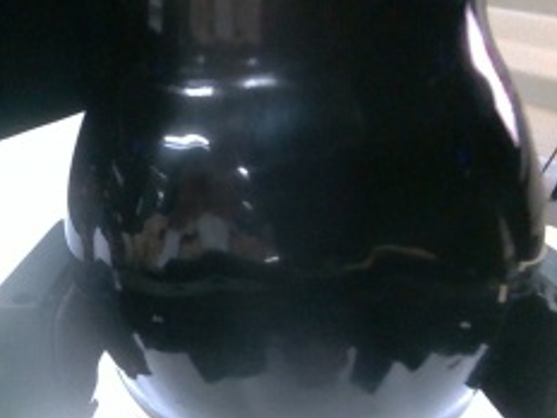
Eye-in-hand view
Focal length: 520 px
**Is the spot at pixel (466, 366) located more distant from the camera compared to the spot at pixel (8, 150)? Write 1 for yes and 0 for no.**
0

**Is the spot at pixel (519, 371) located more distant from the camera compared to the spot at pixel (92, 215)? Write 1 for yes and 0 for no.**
1

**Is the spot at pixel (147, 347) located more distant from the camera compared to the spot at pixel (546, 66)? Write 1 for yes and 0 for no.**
0

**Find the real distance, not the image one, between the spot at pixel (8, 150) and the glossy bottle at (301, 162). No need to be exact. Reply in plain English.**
The straight-line distance between the spot at pixel (8, 150) and the glossy bottle at (301, 162) is 441 mm.

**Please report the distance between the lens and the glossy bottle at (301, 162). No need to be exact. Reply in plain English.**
The glossy bottle at (301, 162) is at a depth of 50 mm.

